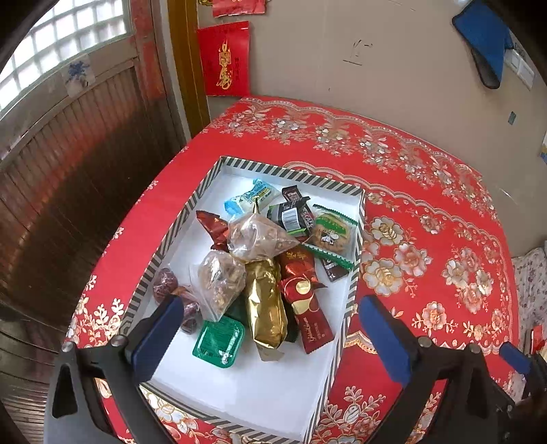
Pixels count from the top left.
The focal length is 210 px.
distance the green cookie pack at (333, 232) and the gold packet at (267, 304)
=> 11.5 cm.
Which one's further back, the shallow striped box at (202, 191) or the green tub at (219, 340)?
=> The shallow striped box.
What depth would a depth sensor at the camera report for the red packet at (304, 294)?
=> 20.2 cm.
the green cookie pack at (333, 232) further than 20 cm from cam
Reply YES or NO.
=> YES.
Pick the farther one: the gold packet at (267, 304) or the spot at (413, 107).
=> The spot at (413, 107).
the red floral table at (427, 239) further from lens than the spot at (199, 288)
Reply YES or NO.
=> YES.
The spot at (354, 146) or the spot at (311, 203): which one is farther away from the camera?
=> The spot at (354, 146).
